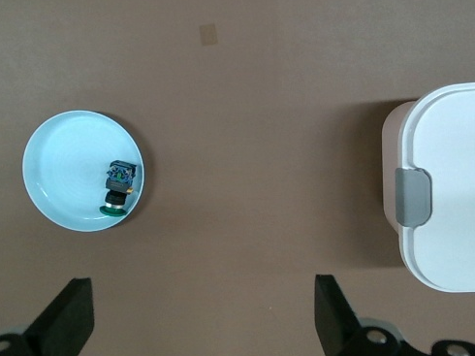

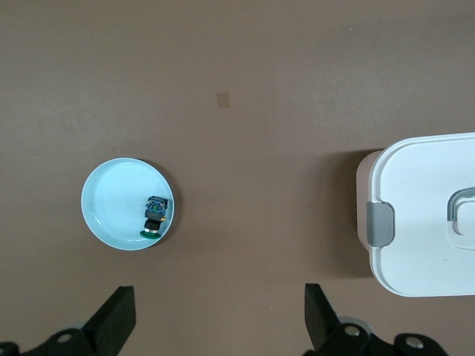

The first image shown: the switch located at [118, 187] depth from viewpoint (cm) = 54.9
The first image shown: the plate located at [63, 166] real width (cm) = 18.8
